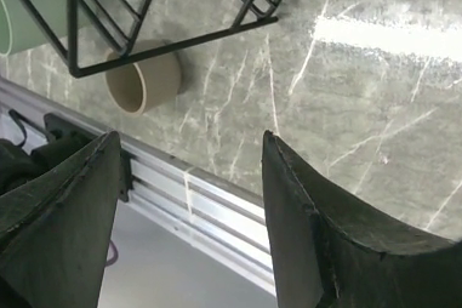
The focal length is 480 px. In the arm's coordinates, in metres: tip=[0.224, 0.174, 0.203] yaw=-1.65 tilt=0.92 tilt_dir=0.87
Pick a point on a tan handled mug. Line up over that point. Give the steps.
Tan handled mug: pixel (144, 78)
Going straight down, the gripper lands at: (444, 29)
Gap right in the picture ≈ -0.214 m
Gap up in the picture ≈ -0.076 m
Picture right, in the arm's axes = (cos(yaw), sin(yaw)) = (cos(-1.65), sin(-1.65)) = (-0.079, -0.997)
Picture up, in the arm's axes = (-sin(yaw), cos(yaw)) = (0.997, -0.079)
Move = gap right × picture right + gap up × picture up = -0.214 × (-0.079, -0.997) + (-0.076) × (0.997, -0.079) = (-0.059, 0.219) m
Target = tip + move = (0.224, 0.174) + (-0.059, 0.219) = (0.165, 0.393) m
Distance to move = √((-0.059)² + 0.219²) = 0.227 m
Already lined up (within 0.02 m)? 0.227 ≥ 0.02, so no
